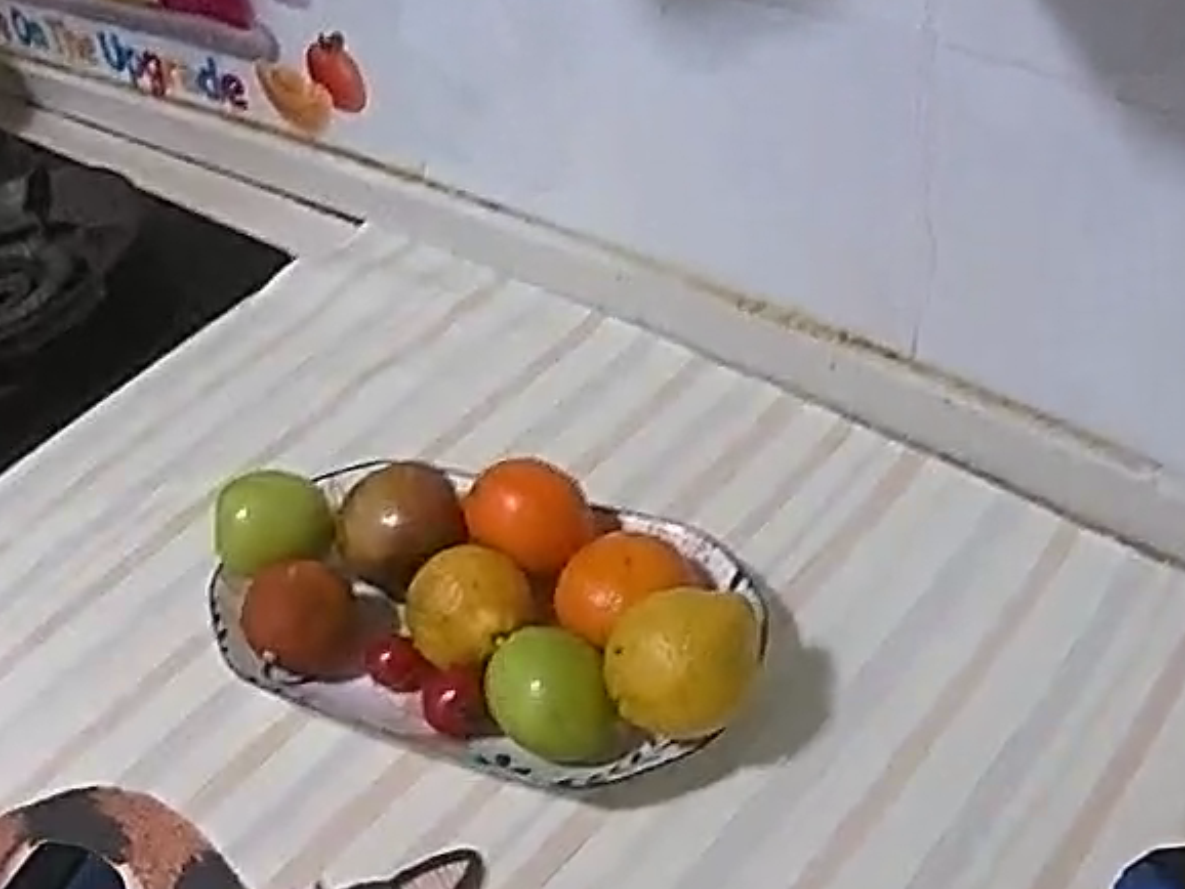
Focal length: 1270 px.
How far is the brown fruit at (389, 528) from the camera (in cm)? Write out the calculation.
True size ~ 6.4 cm
Endpoints: (346, 565), (448, 480)
Size in the image = sqrt((448 - 346)**2 + (565 - 480)**2) = 133 px
Depth = focal length * true size / size in the image = 1270 * 6.4 / 133 = 61.1 cm
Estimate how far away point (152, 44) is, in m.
0.971
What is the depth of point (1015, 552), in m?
0.627
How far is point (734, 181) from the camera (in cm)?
67.0
